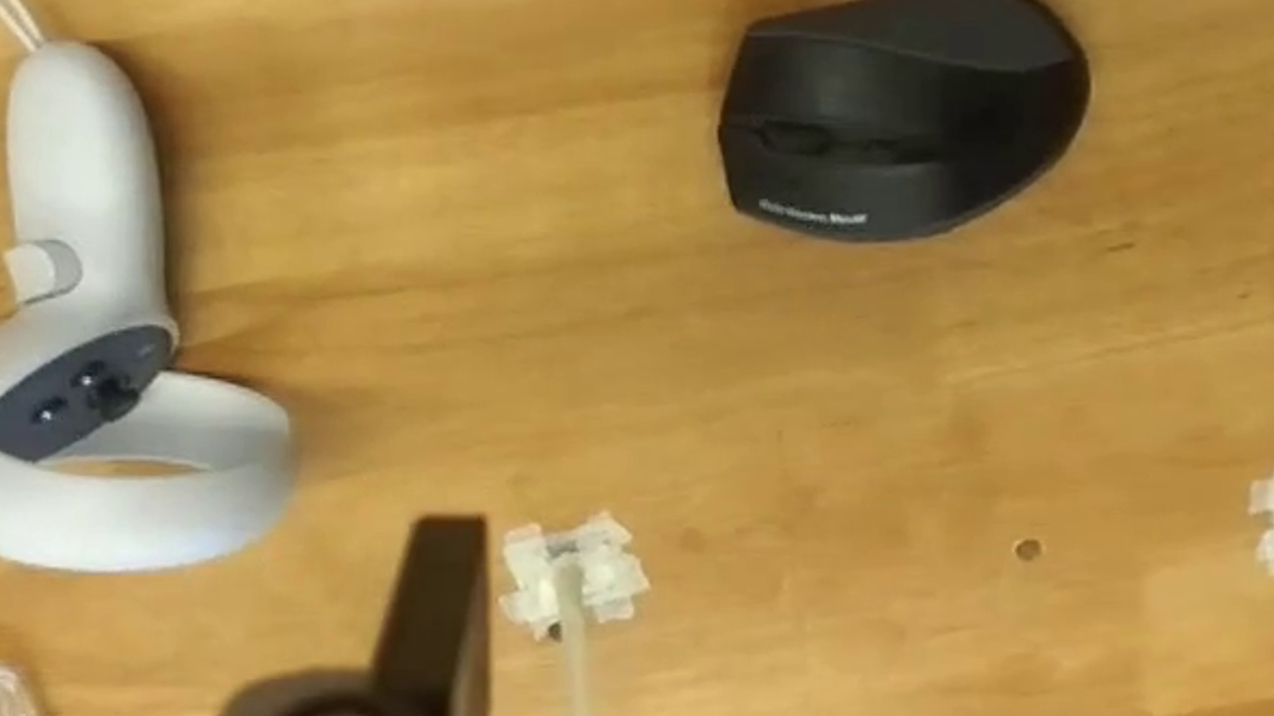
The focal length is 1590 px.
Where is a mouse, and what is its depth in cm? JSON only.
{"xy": [903, 89], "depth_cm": 41.5}
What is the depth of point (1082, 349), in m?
0.498
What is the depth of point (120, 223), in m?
0.418
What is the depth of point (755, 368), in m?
0.492
